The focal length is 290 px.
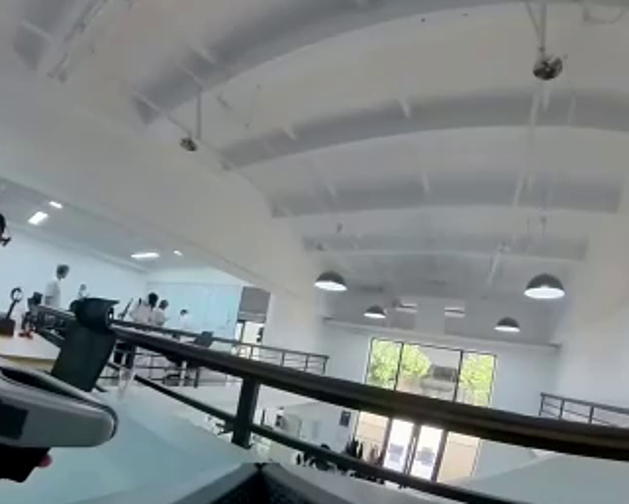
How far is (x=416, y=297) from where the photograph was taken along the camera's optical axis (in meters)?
6.733

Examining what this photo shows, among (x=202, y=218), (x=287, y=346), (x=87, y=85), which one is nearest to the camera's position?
(x=87, y=85)

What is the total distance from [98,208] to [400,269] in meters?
5.896

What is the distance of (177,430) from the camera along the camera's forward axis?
816 mm

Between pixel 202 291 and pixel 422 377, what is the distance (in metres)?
5.153

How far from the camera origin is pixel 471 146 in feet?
12.027

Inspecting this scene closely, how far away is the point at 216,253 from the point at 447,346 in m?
5.286

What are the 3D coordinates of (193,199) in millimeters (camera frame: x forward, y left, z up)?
(4443, 1864, 885)

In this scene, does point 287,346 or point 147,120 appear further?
point 287,346

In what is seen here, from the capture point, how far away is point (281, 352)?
5.679 meters

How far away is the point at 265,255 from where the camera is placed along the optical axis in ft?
19.080

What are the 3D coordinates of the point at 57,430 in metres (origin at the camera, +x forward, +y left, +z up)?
(0.104, 0.140, -0.093)

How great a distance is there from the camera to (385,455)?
6.294m

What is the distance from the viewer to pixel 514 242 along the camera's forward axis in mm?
5040

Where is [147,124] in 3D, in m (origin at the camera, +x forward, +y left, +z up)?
(3.609, 2.161, 1.833)

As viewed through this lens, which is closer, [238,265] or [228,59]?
[228,59]

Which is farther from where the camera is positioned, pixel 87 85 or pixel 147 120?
pixel 147 120

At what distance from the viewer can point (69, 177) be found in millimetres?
2934

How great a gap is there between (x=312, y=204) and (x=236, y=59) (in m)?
3.009

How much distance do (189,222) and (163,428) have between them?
4053 millimetres

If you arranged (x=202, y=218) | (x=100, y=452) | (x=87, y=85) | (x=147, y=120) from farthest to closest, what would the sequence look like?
(x=202, y=218) > (x=147, y=120) > (x=87, y=85) > (x=100, y=452)

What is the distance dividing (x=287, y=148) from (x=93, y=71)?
2.608 m

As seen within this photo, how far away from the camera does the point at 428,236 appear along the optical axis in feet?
18.996
